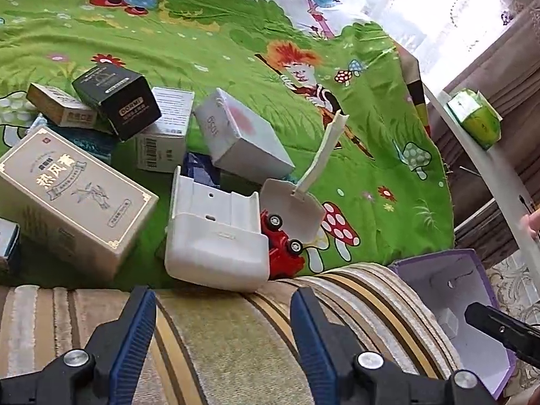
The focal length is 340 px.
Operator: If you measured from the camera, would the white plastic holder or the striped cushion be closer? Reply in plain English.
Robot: Looks like the striped cushion.
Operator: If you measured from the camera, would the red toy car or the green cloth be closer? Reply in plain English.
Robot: Looks like the red toy car.
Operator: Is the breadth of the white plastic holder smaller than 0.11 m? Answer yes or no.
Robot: Yes.
